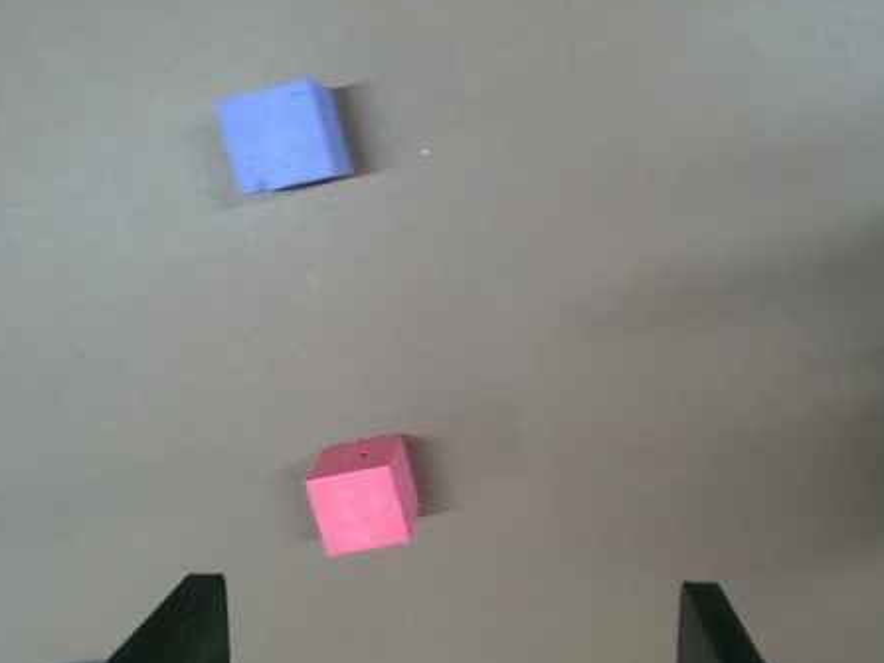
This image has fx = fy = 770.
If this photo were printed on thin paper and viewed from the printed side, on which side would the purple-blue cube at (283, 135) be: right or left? Left
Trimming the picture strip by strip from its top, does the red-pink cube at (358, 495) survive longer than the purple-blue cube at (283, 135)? Yes
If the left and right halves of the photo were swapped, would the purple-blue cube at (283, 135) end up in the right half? Yes
